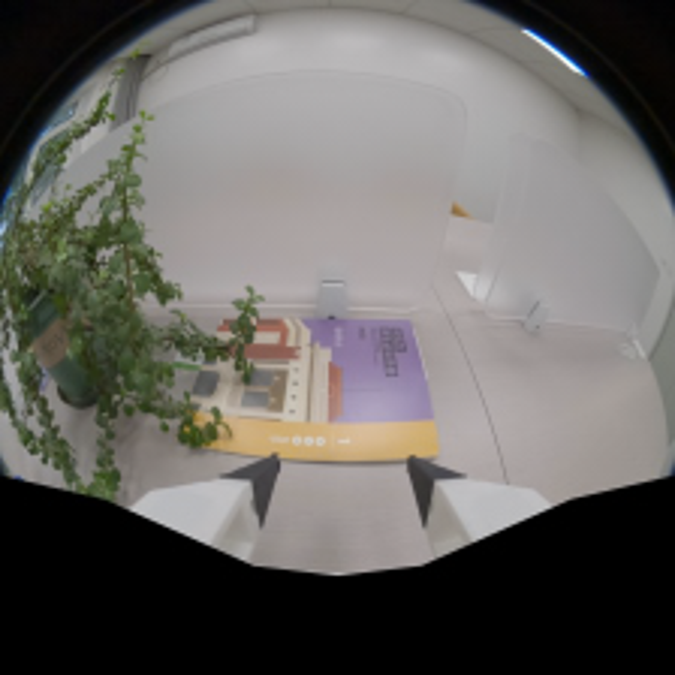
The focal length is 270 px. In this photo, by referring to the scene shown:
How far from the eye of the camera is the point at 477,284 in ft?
1.174

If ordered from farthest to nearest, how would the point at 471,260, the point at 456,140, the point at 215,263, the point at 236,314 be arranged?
1. the point at 471,260
2. the point at 236,314
3. the point at 215,263
4. the point at 456,140

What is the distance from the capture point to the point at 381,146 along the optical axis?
8.39 inches

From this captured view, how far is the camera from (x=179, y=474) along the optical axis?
19.0 cm

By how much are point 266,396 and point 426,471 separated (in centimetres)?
19.3

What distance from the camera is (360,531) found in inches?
6.83

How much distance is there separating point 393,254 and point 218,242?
0.213 m

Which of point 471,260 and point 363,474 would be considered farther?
point 471,260

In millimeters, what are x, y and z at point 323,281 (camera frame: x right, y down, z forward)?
(-17, -70, 316)

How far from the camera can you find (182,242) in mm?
275

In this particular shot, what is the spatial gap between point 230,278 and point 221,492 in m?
0.292

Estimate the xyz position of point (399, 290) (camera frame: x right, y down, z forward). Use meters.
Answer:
(0.081, -0.064, 0.337)

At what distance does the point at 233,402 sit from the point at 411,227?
27.4 centimetres

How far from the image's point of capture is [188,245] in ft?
0.916

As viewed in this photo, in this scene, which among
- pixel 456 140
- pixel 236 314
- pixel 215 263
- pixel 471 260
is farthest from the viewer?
pixel 471 260

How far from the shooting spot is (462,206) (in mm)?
1328

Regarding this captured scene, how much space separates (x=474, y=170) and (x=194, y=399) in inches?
66.99

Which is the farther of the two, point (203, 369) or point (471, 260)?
point (471, 260)

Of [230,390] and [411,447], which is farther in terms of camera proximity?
[230,390]

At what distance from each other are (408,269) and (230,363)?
0.797 feet

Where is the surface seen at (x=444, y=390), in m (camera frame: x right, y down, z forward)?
(0.122, 0.058, 0.281)

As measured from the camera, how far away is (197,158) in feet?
0.673

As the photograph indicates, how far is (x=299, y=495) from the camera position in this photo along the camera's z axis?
195mm
